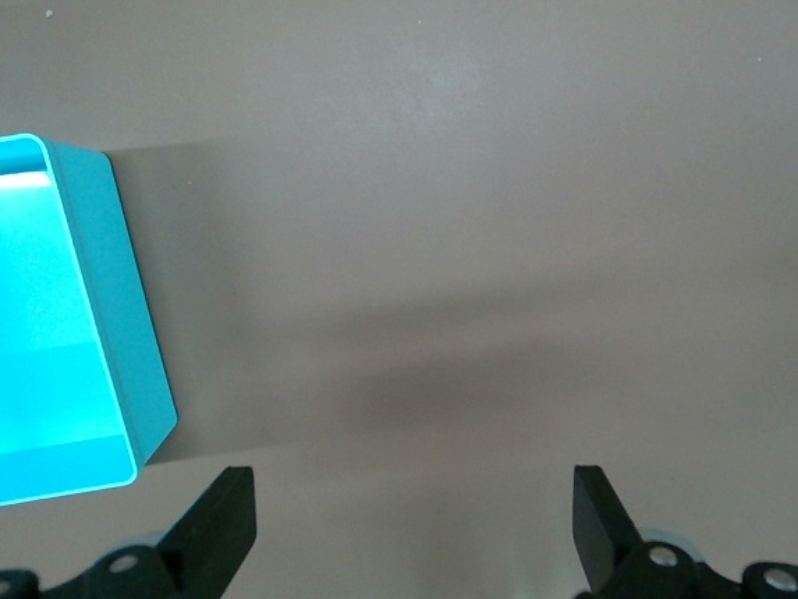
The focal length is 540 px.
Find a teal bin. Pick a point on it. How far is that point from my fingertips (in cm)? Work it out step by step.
Where the fingertips would meet: pixel (416, 474), depth ≈ 16.4 cm
Teal bin: pixel (88, 411), depth ≈ 58.8 cm
Ahead = object depth − fingertip depth = 58.8 − 16.4 = 42.4 cm
Right of the fingertips ≈ -38.7 cm
Down from the fingertips ≈ 9.3 cm
Distance = √(ahead² + right² + down²) = √(42.4² + (-38.7)² + 9.3²) = 58.2 cm
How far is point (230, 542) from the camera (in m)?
0.134
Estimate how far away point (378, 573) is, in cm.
63.5
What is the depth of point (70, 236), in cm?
44.8
